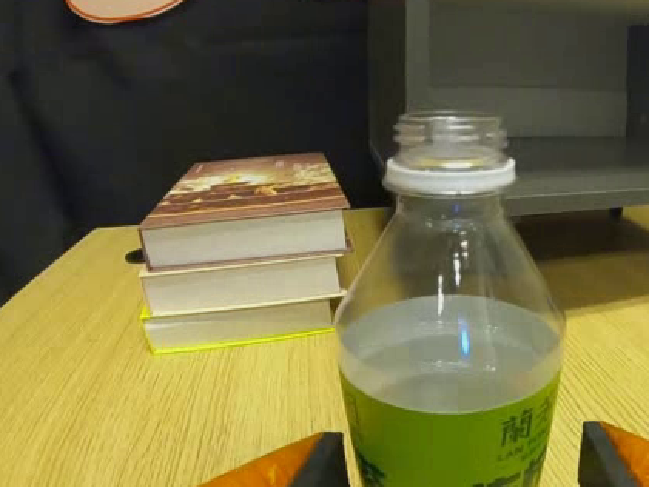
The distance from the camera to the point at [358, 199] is 77.0 cm.
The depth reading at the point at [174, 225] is 36.0 cm.
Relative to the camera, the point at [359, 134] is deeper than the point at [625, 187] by 42.0 cm.
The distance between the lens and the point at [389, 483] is 12.2 cm.
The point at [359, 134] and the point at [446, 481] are 67.2 cm apart.
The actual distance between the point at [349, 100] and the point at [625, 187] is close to 48.7 cm.
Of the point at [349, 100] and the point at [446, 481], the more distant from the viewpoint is the point at [349, 100].
